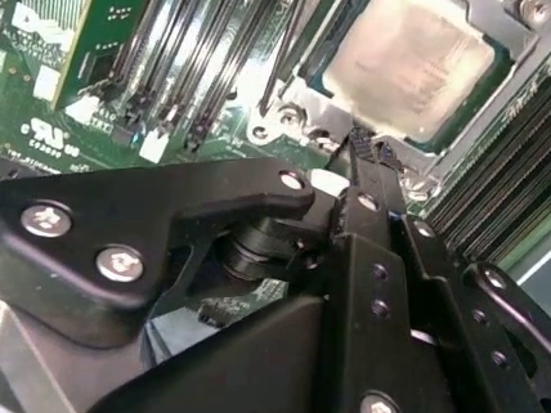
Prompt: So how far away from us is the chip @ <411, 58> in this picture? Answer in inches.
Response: 6.2 inches

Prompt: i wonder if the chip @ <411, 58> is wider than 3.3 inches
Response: No

